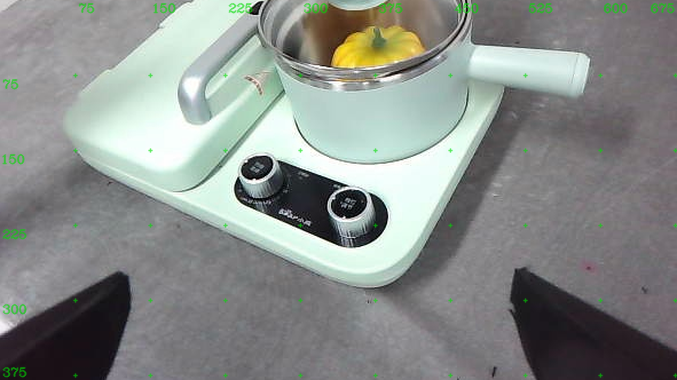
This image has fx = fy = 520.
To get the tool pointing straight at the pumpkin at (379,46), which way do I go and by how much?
right by 2.0 in and up by 0.3 in
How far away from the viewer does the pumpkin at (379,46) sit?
17.0 in
